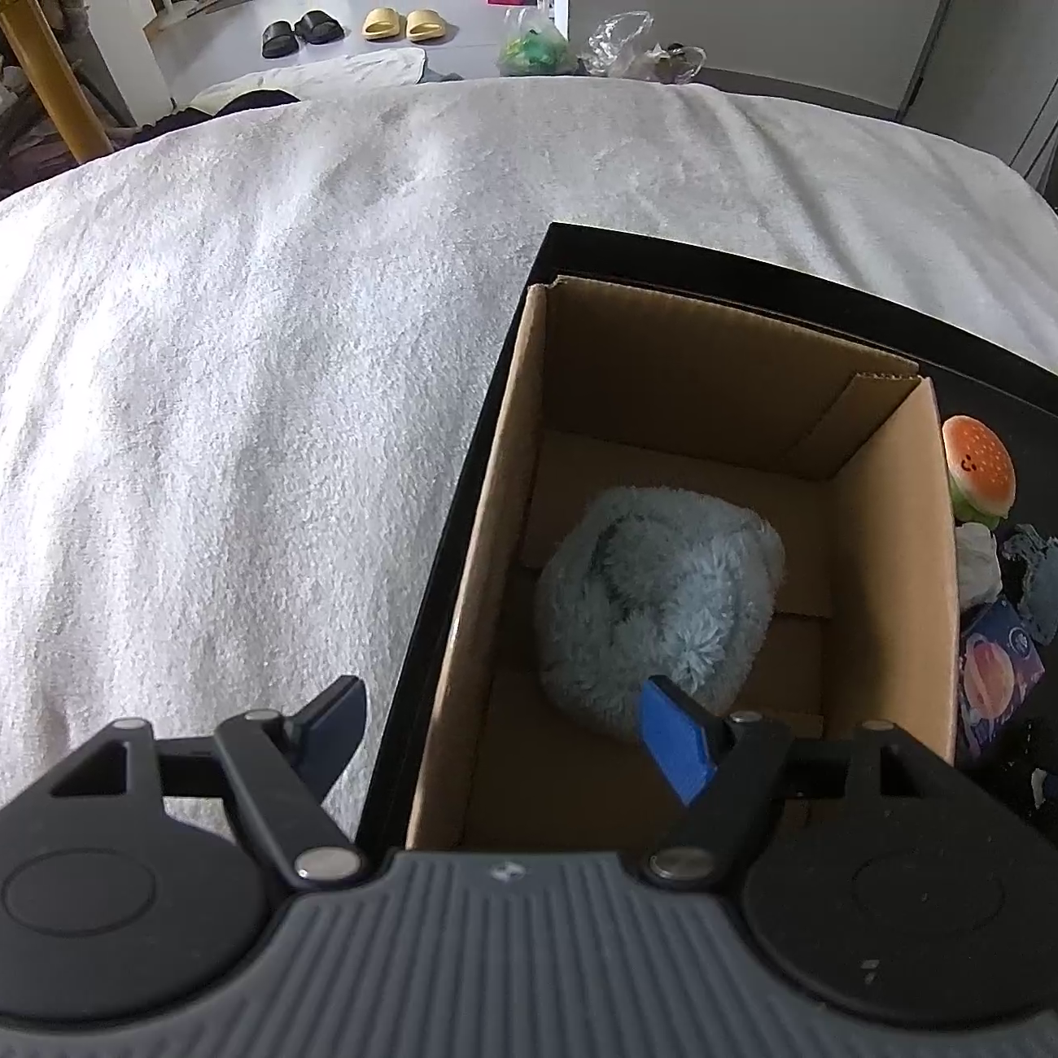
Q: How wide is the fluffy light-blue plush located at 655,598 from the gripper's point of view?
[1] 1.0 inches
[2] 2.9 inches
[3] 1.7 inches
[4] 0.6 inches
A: 2
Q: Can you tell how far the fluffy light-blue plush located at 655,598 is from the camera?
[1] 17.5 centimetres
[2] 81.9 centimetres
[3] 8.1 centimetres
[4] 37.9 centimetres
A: 1
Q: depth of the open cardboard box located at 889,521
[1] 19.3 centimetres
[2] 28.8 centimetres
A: 1
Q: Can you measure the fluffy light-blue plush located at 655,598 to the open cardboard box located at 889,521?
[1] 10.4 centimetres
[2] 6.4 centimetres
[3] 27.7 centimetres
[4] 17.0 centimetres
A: 1
